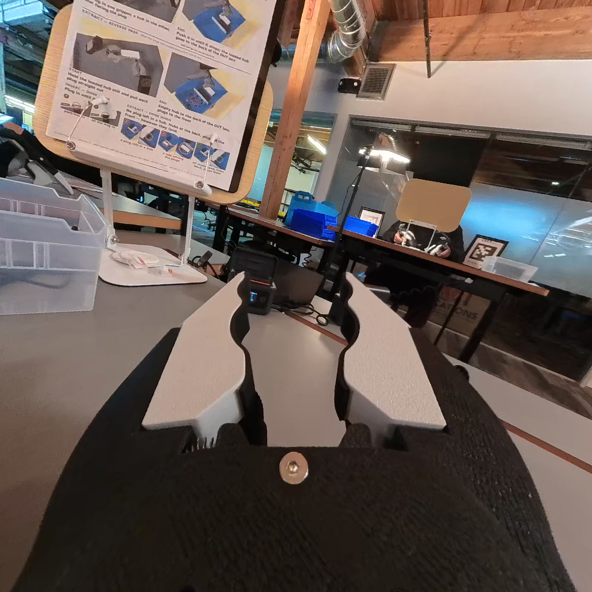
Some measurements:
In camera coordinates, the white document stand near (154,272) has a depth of 43 centimeters.
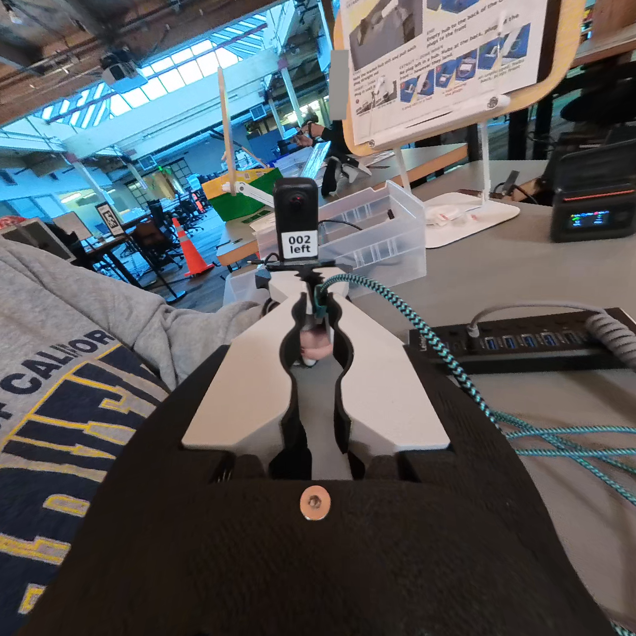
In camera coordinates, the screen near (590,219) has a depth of 31 centimeters.
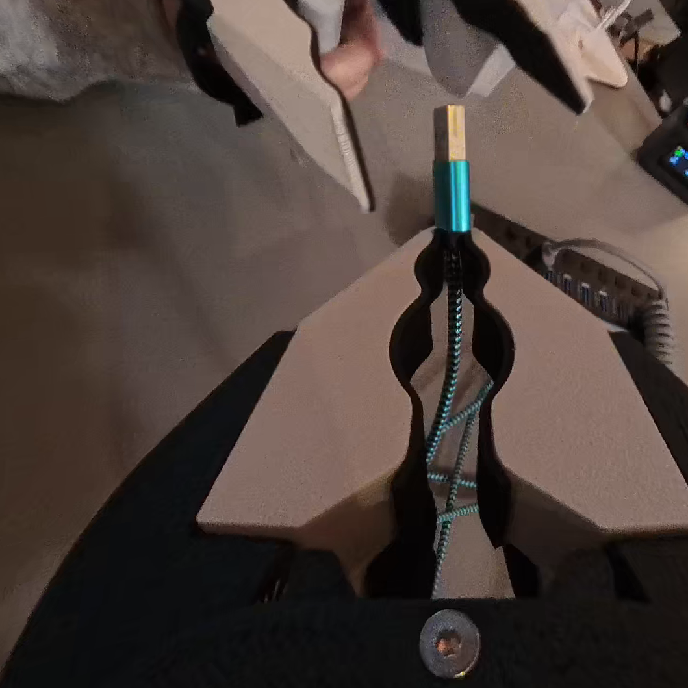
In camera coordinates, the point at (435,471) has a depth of 25 centimeters.
